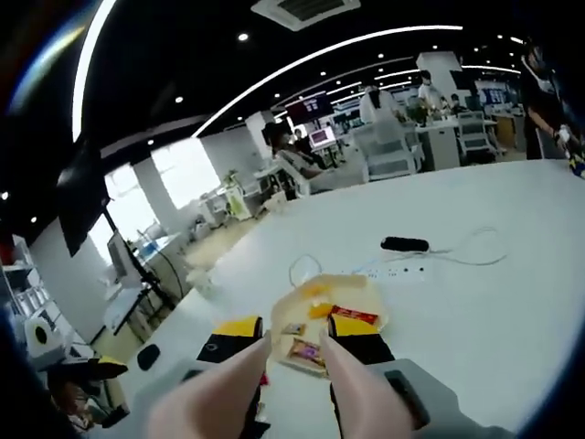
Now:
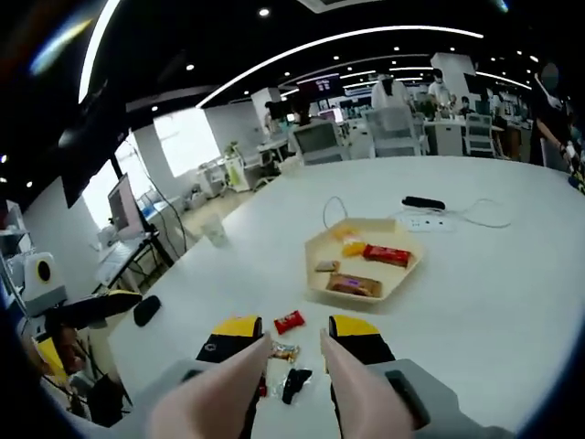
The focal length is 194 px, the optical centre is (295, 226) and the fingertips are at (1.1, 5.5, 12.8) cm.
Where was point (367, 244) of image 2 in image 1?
[334, 305]
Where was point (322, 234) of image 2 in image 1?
[290, 294]
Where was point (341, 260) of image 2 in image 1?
[308, 322]
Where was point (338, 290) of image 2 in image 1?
[297, 357]
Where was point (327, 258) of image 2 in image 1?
[295, 320]
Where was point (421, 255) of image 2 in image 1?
[387, 319]
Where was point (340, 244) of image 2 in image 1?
[308, 304]
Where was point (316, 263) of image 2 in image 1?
[284, 325]
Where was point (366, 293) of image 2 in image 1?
[320, 362]
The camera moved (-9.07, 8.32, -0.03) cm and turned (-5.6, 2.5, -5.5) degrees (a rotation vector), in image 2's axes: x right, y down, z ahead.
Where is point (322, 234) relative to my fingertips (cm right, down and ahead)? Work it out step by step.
Same point in image 1: (290, 294)
Lens distortion: small
Corrected for the turn = (290, 294) rotated by (5.6, -2.5, 5.5) degrees = (276, 272)
Shift in x = 276 − 322 = -46 px
Pixels from centre = 276 − 295 = -19 px
Depth = (focal length × move right − pixels from centre × move ahead) / shift = (194 × (-9.07) − (-19) × (-0.03)) / (-46) = (-1759.58 − 0.57) / (-46) = -1760.15 / (-46) = 38.3 cm
Right of the camera = (x − centre x) × depth / focal length = (322 − 295) × 38.3 / 194 = 5.3 cm
Down from the camera = (y − centre y) × depth / focal length = (234 − 226) × 38.3 / 194 = 1.6 cm
Offset = (right, down, depth) − fingertips = (5.3, 1.6, 38.3) − (1.1, 5.5, 12.8) = (4.2, -3.9, 25.5) cm
Between the fingers? no
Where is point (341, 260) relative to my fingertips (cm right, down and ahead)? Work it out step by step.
Same point in image 1: (308, 322)
Lens distortion: small
Corrected for the turn = (308, 322) rotated by (5.6, -2.5, 5.5) degrees = (291, 300)
Shift in x = 291 − 341 = -50 px
Pixels from centre = 291 − 295 = -4 px
Depth = (focal length × move right − pixels from centre × move ahead) / shift = (194 × (-9.07) − (-4) × (-0.03)) / (-50) = (-1759.58 − 0.12) / (-50) = -1759.7 / (-50) = 35.2 cm
Right of the camera ≈ 8.6 cm
Down from the camera ≈ 6.2 cm
Offset = (right, down, depth) − fingertips = (8.6, 6.2, 35.2) − (1.1, 5.5, 12.8) = (7.5, 0.7, 22.4) cm
Between the fingers? no
